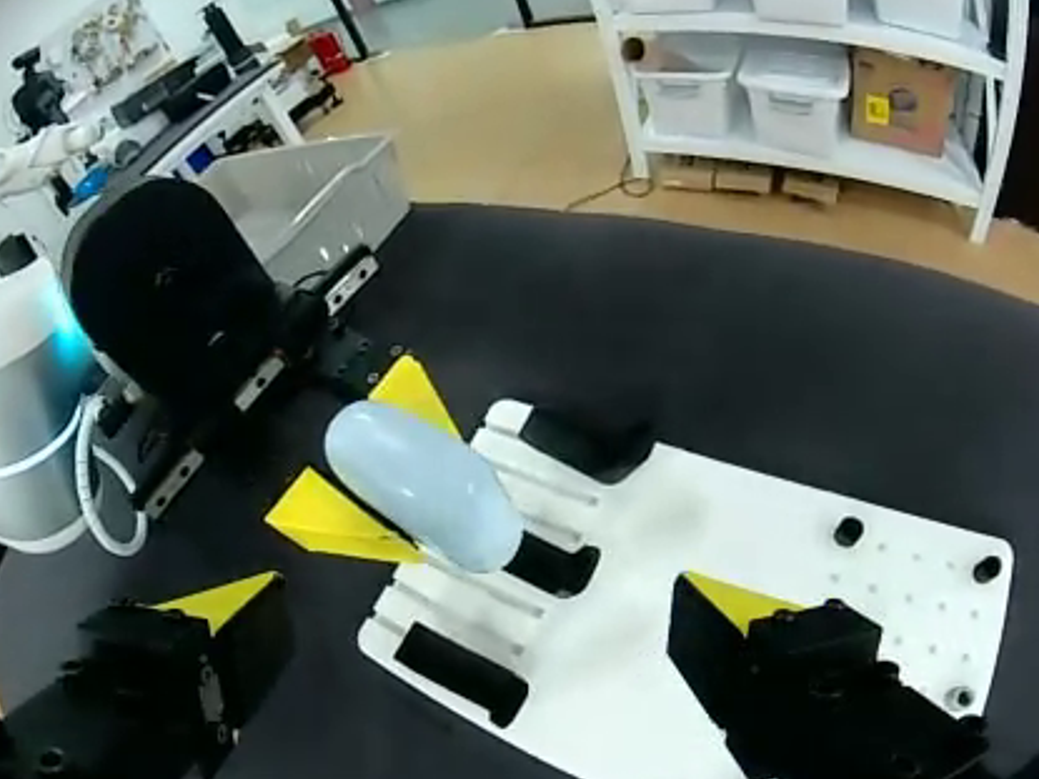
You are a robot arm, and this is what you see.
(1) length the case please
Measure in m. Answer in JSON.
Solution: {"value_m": 0.056}
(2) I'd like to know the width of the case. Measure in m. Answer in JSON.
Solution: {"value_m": 0.025}
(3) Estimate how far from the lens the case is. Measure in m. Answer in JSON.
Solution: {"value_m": 0.115}
